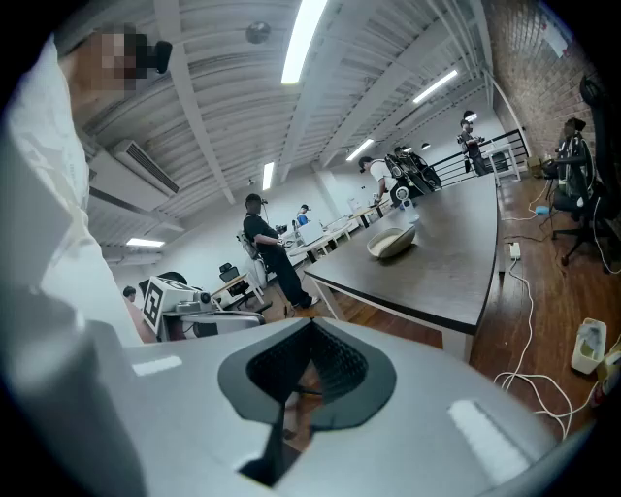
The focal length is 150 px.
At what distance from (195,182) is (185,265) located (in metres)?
2.368

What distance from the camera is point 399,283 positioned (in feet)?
1.037

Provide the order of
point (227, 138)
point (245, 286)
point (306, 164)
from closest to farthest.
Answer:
point (227, 138)
point (245, 286)
point (306, 164)

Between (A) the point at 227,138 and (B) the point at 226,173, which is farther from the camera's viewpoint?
(B) the point at 226,173

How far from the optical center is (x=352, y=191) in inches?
203.65

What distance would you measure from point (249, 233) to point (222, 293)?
3.012 m

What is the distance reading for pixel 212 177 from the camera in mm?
2750

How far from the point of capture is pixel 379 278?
0.386m

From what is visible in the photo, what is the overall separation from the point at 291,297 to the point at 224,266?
2839 millimetres

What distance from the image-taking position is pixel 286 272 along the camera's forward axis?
1847 millimetres

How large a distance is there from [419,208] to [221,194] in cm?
458.3

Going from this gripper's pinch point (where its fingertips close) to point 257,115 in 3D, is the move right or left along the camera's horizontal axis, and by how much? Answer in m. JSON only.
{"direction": "left", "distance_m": 0.912}

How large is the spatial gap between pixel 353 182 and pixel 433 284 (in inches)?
225.31

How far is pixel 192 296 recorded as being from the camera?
0.203 m

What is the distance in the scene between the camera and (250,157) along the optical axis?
2.929 metres

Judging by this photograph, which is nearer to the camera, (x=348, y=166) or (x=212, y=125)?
(x=212, y=125)

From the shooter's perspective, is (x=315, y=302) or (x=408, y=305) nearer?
(x=408, y=305)

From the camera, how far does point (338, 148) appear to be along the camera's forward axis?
4065 mm

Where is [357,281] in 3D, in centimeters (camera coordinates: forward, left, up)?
(43.2, -13.7, -10.6)

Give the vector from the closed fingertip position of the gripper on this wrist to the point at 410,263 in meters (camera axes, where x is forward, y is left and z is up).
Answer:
(0.253, -0.278, 0.008)

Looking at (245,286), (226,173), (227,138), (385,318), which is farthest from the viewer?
(245,286)

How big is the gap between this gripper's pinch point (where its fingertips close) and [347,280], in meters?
0.391

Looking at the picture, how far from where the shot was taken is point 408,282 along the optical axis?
0.299m

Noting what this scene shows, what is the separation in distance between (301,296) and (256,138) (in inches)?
119.35

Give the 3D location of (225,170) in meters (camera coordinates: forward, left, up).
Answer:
(2.802, 1.966, 1.737)

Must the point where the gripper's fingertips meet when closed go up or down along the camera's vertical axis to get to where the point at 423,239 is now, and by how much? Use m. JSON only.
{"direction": "up", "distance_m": 0.080}

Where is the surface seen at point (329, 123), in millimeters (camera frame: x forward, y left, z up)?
(3069, -423, 3143)
